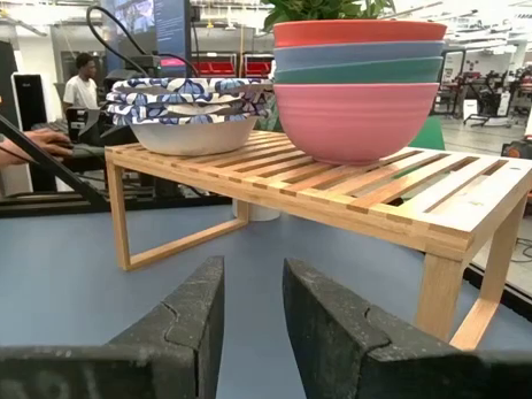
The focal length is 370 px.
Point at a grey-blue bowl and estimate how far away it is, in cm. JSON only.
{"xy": [325, 55], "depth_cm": 29.8}
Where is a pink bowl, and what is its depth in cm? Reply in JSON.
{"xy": [348, 122], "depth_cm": 30.9}
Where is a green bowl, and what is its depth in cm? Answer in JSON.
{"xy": [402, 70], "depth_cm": 28.4}
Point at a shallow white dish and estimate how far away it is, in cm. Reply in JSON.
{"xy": [187, 138], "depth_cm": 38.8}
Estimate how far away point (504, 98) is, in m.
4.037
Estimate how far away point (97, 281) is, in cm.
52.2
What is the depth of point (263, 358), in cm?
36.1
